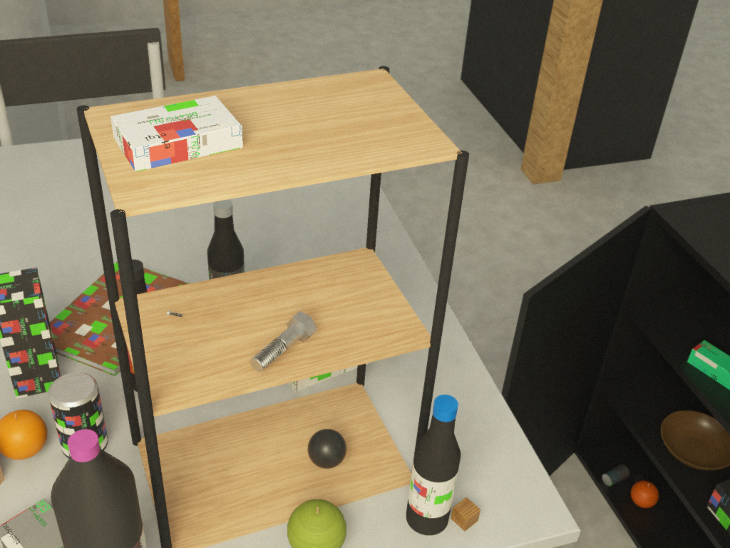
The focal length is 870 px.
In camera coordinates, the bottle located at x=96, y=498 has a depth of 90.9 cm.
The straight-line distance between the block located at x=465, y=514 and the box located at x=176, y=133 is 65.6 cm.
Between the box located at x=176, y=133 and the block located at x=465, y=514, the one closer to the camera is the box.
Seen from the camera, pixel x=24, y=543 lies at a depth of 111.8 cm.
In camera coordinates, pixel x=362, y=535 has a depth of 118.9 cm.
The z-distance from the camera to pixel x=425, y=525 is 118.1 cm.
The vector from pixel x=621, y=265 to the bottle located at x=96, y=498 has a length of 124.3 cm.
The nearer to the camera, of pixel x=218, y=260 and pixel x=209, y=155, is pixel x=209, y=155.
